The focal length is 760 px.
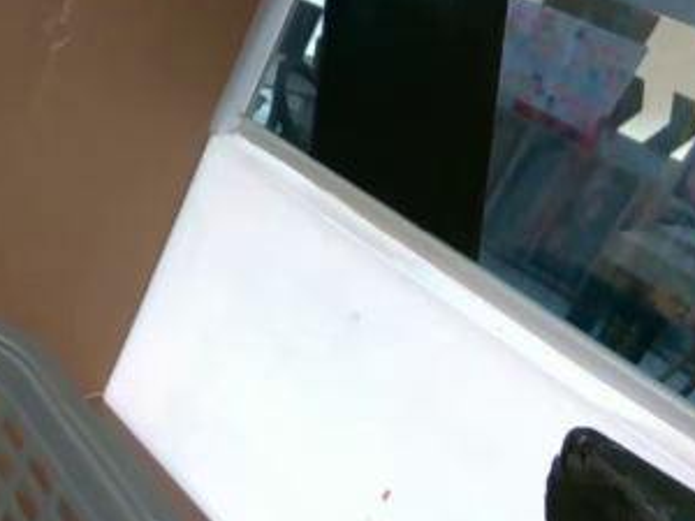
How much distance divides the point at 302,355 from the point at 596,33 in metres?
0.384

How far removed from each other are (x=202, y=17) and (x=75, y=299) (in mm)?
315

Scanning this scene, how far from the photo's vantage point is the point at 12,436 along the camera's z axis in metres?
0.431

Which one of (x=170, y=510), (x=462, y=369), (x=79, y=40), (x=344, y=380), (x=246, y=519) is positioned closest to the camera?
(x=170, y=510)

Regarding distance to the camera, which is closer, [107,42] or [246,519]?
[107,42]

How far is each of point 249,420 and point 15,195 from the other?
1.061ft

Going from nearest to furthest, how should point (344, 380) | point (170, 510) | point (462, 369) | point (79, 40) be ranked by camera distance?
point (170, 510)
point (79, 40)
point (462, 369)
point (344, 380)

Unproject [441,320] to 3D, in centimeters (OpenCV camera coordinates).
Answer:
(7.7, 5.0, 66.5)

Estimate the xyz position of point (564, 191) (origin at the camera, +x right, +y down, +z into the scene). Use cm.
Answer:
(17.5, -5.8, 64.5)

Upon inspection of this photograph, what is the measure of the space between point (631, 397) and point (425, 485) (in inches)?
7.37

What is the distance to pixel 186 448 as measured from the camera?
81.7 centimetres

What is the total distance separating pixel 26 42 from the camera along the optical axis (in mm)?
550

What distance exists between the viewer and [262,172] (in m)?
0.754

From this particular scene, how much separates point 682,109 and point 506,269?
0.607ft

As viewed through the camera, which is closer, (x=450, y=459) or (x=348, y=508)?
(x=450, y=459)

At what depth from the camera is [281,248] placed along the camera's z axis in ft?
2.443

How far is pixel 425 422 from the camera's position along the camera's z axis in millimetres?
674

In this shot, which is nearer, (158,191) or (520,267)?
(520,267)

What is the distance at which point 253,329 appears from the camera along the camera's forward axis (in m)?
0.764

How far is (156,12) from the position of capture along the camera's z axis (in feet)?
2.076

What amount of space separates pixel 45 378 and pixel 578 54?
1.574 ft

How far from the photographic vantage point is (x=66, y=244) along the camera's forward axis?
70.2cm

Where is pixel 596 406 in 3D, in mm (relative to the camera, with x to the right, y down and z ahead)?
(185, 109, 608)
